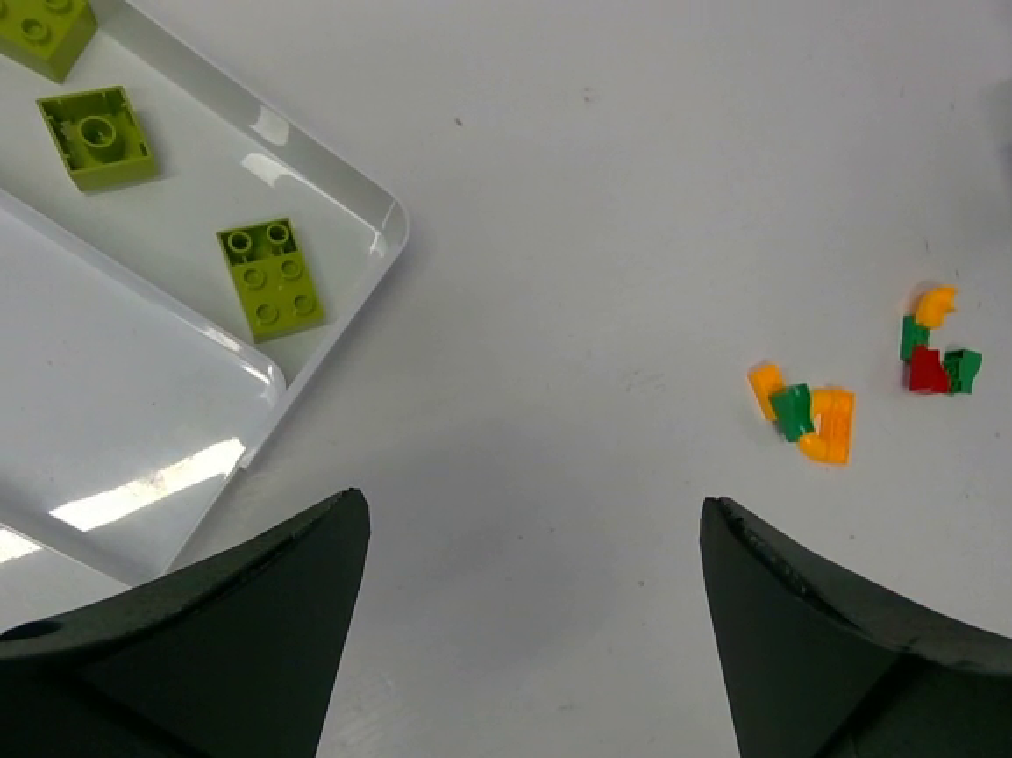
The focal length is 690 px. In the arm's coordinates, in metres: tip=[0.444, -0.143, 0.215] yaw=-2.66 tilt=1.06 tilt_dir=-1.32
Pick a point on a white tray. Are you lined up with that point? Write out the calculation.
White tray: pixel (142, 393)
Where the gripper would land, going straight down: (392, 511)
Gap right in the picture ~ -0.110 m
Gap up in the picture ~ 0.048 m
Picture right, in the arm's axes = (cos(yaw), sin(yaw)) = (cos(-2.66), sin(-2.66)) = (-0.886, -0.463)
Picture up, in the arm's axes = (-sin(yaw), cos(yaw)) = (0.463, -0.886)
Move = gap right * picture right + gap up * picture up = -0.110 * (-0.886, -0.463) + 0.048 * (0.463, -0.886) = (0.120, 0.008) m
New position = tip + move = (0.444, -0.143) + (0.120, 0.008) = (0.564, -0.135) m
Length of the move = sqrt(0.120**2 + 0.008**2) = 0.120 m
Lined up (within 0.02 m)? 0.120 >= 0.02, so no
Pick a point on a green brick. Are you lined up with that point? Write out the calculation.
Green brick: pixel (274, 285)
Where the gripper would land, going straight down: (392, 511)
Gap right in the picture ~ -0.060 m
Gap up in the picture ~ 0.099 m
Picture right, in the arm's axes = (cos(yaw), sin(yaw)) = (cos(-2.66), sin(-2.66)) = (-0.886, -0.463)
Picture up, in the arm's axes = (-sin(yaw), cos(yaw)) = (0.463, -0.886)
Move = gap right * picture right + gap up * picture up = -0.060 * (-0.886, -0.463) + 0.099 * (0.463, -0.886) = (0.099, -0.060) m
New position = tip + move = (0.444, -0.143) + (0.099, -0.060) = (0.543, -0.203) m
Length of the move = sqrt(0.099**2 + (-0.060)**2) = 0.116 m
Lined up (within 0.02 m)? 0.116 >= 0.02, so no
